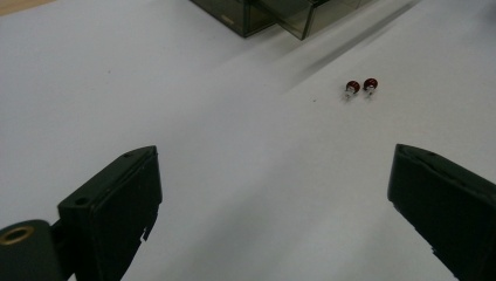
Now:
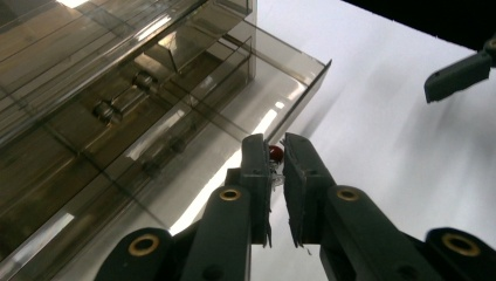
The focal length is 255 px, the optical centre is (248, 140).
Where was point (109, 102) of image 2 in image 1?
out of view
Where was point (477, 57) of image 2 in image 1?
moved
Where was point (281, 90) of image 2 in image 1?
out of view
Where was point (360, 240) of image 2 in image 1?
on the gripper
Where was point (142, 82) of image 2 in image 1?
out of view
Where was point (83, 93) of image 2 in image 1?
out of view
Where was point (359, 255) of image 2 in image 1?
on the gripper
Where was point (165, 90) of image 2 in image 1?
out of view
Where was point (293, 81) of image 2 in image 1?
out of view
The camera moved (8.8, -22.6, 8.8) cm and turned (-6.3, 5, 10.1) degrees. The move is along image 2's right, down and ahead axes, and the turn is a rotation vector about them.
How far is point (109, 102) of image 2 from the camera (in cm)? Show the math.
In image 1: out of view, so can't triangulate
Estimated depth ≈ 12.4 cm
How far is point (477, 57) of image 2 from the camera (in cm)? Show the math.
In image 1: it moved, so can't triangulate
Estimated depth ≈ 17.4 cm
